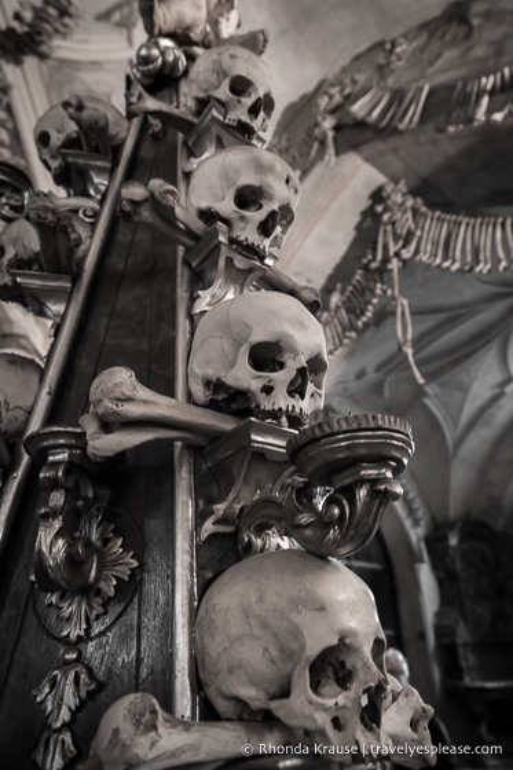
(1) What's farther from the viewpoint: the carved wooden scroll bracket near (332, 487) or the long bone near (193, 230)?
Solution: the long bone
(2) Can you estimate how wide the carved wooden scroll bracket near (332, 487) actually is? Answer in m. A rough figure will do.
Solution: 0.12 m
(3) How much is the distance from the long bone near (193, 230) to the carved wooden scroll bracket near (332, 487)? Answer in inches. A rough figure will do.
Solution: 18 in
